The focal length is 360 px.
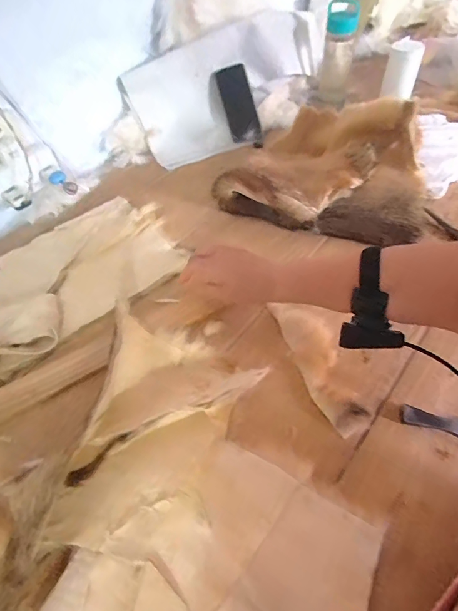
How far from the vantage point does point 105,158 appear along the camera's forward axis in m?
0.811

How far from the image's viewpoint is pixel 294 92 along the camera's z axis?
0.869m

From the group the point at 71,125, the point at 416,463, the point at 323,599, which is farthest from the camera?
the point at 71,125

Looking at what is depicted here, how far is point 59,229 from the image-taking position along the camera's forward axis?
0.692m

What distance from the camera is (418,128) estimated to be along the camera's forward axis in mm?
641

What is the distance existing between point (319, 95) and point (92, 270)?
696mm

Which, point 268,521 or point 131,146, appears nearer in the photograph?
point 268,521

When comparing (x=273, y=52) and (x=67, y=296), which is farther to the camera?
(x=273, y=52)

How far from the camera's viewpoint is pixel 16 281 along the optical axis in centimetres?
61.3

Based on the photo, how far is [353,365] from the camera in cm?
49.5

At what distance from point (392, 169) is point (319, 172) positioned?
0.126 metres

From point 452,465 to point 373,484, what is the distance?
0.098m

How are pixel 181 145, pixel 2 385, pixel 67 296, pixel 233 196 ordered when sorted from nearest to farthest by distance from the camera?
pixel 2 385, pixel 67 296, pixel 233 196, pixel 181 145

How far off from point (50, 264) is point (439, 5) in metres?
1.250

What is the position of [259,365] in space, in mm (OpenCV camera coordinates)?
(43, 86, 506)

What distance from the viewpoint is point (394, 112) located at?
58.1 cm

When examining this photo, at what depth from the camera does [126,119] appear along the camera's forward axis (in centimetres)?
78.8

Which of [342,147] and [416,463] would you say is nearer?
[416,463]

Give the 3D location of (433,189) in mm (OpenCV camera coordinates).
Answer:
(370, -209, 646)

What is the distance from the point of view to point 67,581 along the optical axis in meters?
0.366

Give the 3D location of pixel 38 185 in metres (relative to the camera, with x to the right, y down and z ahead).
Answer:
(-0.372, -0.234, 0.697)

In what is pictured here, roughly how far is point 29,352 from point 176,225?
0.333 meters

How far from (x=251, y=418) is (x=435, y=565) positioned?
0.777 ft
